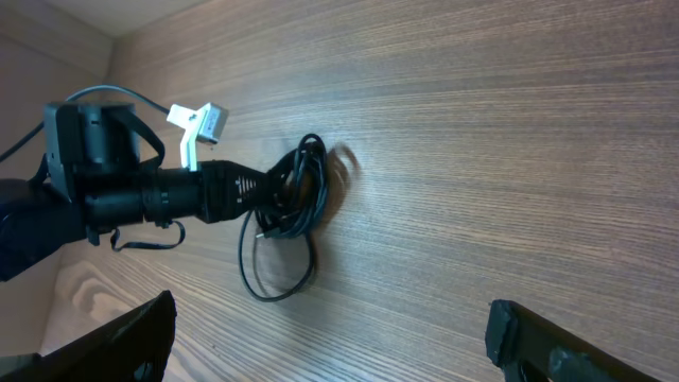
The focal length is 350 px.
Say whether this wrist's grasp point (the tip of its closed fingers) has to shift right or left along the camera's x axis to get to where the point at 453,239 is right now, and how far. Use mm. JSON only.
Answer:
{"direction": "right", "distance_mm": 113}

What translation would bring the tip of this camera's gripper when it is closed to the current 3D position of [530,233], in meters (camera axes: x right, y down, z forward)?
(0.168, 0.003, 0.199)

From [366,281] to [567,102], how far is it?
0.833 feet

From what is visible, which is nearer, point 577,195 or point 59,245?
point 577,195

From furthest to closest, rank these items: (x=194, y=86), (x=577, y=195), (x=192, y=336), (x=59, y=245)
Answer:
(x=194, y=86), (x=192, y=336), (x=59, y=245), (x=577, y=195)

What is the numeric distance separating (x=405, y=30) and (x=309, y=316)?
35.4 cm

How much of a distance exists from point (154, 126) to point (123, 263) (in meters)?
0.273

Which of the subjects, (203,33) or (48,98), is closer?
(203,33)

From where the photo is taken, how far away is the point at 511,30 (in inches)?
13.11

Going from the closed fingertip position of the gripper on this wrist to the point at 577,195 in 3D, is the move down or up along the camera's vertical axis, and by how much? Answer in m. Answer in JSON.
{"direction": "up", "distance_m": 0.030}

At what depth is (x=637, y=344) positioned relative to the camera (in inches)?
9.67

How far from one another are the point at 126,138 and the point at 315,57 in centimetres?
26.1

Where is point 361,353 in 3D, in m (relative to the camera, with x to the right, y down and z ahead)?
(0.026, 0.172, 0.360)

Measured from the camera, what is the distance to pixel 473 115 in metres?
0.339

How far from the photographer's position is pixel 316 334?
0.393 m

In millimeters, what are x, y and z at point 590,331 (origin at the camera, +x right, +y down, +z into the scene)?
(195, 108, 261)

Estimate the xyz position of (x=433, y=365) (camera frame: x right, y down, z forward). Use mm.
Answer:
(91, 163, 319)

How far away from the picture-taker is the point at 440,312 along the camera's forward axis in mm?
323

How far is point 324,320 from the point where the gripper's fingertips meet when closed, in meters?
0.318

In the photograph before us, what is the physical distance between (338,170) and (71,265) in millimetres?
739

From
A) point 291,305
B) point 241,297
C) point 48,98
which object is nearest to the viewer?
point 291,305

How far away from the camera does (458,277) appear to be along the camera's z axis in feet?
1.049

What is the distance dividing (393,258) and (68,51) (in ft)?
2.999

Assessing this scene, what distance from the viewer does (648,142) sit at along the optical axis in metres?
0.262

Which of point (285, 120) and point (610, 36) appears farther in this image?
point (285, 120)

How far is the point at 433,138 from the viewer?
358 millimetres

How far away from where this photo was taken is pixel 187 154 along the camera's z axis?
1.194 feet
